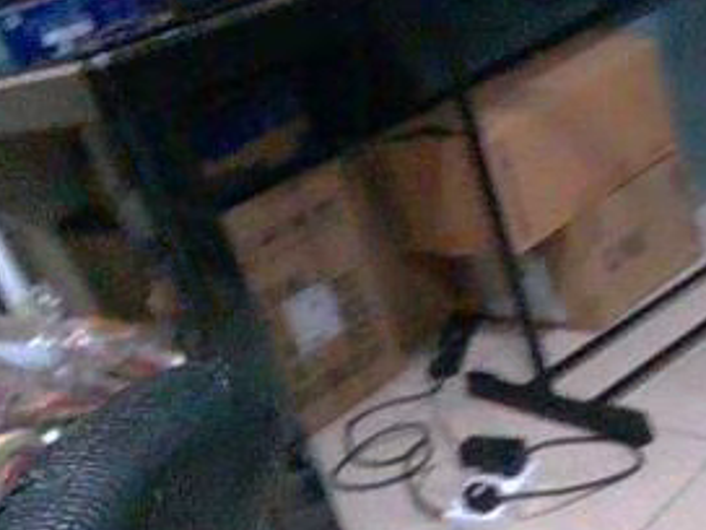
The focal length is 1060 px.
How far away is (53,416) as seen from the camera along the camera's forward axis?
117.3 centimetres

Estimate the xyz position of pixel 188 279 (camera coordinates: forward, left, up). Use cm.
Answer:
(123.1, 17.7, -1.8)

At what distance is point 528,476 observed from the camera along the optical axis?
51.63 inches

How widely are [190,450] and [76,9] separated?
4.987 ft

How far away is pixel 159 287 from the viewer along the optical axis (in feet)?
4.18

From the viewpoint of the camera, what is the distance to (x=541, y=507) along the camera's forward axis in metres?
1.29

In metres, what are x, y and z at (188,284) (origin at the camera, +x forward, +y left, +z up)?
(1.232, 0.178, -0.024)

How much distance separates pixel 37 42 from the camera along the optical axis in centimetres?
147.4

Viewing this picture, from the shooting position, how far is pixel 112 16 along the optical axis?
152.8cm

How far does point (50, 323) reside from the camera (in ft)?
3.88

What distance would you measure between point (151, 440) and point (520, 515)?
4.154ft

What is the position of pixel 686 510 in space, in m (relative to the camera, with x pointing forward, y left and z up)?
(1.190, -0.389, -0.286)

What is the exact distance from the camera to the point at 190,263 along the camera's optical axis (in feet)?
4.04

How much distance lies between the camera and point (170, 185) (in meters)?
1.21
